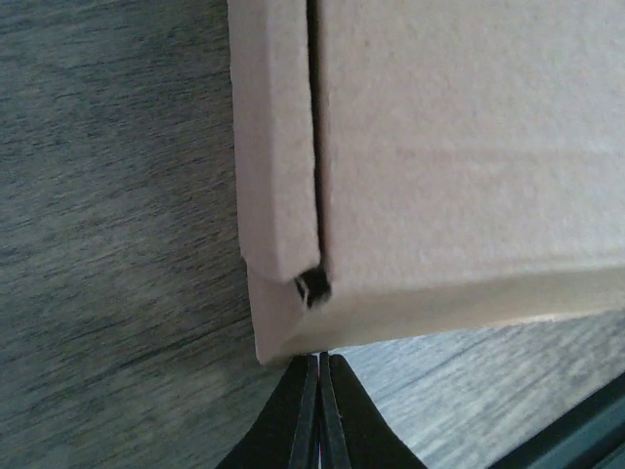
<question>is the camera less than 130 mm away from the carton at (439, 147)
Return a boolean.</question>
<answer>true</answer>
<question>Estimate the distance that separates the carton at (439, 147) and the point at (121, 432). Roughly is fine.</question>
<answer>about 94 mm</answer>
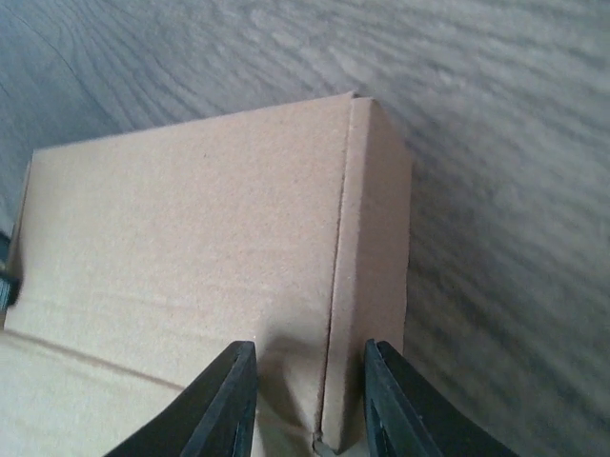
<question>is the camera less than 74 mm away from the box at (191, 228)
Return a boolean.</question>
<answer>false</answer>
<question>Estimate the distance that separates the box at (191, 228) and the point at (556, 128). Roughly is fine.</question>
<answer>about 124 mm</answer>
